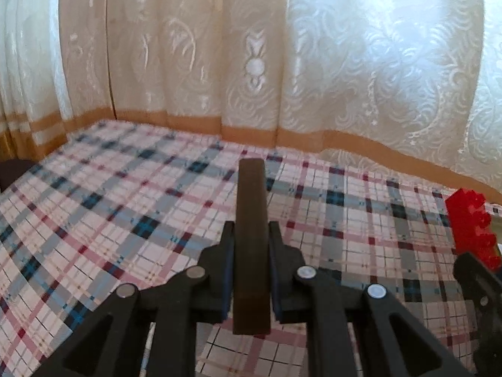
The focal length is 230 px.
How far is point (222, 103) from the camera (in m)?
0.312
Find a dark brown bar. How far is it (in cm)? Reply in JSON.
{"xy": [252, 270], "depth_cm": 9.2}
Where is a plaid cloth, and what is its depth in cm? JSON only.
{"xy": [129, 202], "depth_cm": 21.6}
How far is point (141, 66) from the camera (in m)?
0.307
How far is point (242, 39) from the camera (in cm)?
24.5
